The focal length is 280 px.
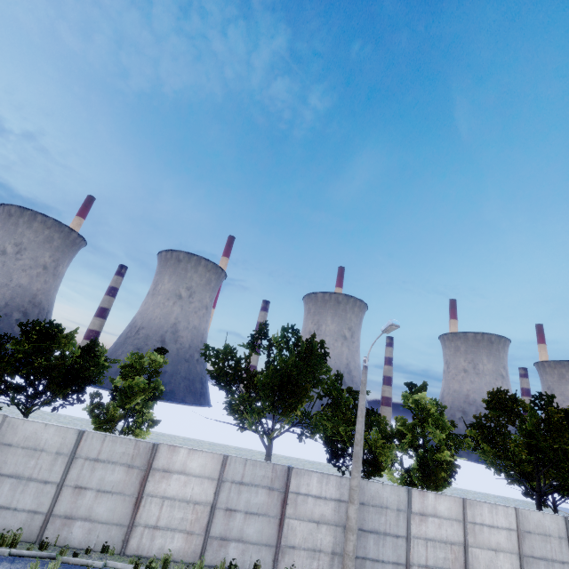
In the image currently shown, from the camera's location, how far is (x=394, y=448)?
53.7 feet

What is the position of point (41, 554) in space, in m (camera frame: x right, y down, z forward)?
(-8.12, 9.01, 9.50)

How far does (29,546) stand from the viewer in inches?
392

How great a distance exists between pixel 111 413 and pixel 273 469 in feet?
32.7

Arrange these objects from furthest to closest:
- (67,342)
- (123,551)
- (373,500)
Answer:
1. (67,342)
2. (373,500)
3. (123,551)

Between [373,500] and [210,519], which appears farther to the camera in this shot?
[373,500]

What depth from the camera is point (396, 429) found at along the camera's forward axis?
1658cm

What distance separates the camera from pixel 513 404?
1967cm

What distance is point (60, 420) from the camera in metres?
29.5

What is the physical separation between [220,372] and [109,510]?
25.7 feet

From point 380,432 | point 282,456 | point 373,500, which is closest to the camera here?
point 373,500

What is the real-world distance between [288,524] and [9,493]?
10.6m

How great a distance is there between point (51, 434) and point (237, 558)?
28.8 ft

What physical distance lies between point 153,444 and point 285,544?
6765mm

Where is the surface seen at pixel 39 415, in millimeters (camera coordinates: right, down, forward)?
(-25492, 13648, 29609)

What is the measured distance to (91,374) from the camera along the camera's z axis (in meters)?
16.5

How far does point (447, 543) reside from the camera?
42.2 feet

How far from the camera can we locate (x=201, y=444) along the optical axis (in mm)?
31906

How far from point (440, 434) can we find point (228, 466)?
11.5 meters

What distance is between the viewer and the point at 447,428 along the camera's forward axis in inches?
624

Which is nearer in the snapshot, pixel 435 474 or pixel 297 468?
pixel 297 468

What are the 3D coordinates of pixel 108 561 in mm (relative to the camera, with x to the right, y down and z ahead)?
(-6077, 9537, 9797)

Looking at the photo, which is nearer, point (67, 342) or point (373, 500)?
point (373, 500)
